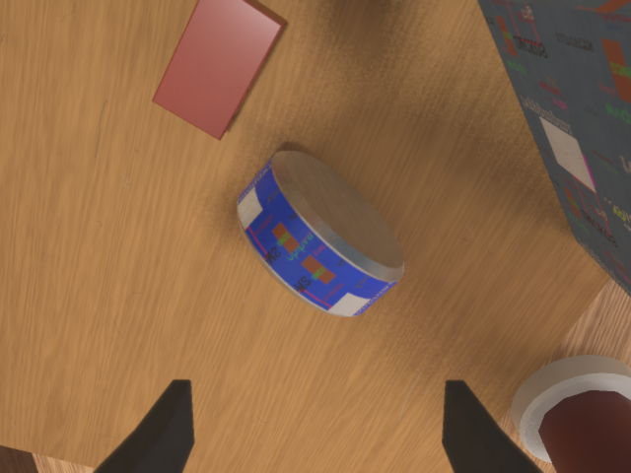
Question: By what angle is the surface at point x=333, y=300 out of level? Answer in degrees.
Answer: 16

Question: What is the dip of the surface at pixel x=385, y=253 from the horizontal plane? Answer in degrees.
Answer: 90

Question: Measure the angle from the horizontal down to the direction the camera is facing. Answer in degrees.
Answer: 62

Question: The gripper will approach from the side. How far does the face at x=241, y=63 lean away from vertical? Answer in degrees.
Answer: 90

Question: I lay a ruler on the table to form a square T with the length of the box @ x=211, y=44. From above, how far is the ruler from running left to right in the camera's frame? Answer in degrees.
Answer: 30

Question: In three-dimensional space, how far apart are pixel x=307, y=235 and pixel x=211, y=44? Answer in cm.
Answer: 9.6

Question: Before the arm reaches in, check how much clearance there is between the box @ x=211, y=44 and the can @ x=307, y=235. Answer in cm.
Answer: 2.4

